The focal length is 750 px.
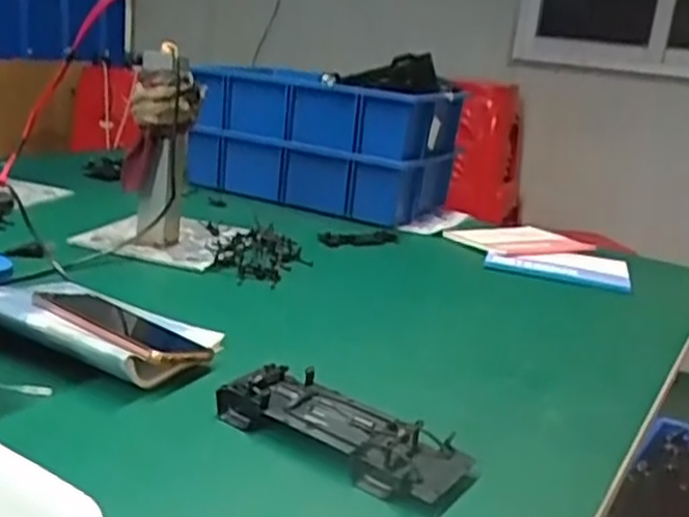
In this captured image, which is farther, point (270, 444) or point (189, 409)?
point (189, 409)

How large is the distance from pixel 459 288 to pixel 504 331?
100mm

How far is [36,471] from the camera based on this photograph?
0.392 m

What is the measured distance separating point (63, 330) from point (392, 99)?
704mm

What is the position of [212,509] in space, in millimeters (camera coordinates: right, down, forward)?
(-85, 161, 478)

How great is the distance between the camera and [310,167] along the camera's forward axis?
4.051ft

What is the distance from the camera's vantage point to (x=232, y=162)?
4.262ft

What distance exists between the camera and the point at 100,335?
619mm

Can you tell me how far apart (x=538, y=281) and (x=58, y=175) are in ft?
2.792

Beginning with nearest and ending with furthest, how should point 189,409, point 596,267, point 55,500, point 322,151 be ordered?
point 55,500
point 189,409
point 596,267
point 322,151

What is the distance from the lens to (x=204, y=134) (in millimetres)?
1322

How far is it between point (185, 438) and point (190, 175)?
0.854 metres

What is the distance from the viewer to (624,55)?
2447mm

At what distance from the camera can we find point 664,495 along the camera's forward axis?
1.366 meters

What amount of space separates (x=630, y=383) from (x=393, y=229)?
43.5 cm

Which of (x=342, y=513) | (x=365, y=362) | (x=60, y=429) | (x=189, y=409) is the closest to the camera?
(x=342, y=513)

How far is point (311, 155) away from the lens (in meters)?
1.223

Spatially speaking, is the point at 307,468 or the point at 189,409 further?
the point at 189,409

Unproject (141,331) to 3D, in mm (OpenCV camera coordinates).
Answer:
(-196, 71, 718)

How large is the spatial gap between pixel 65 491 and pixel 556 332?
2.886 feet

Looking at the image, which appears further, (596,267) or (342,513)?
(596,267)

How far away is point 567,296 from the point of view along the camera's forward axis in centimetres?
108.0

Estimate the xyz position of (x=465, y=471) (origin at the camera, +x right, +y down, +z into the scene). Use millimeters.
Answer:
(86, 152, 536)
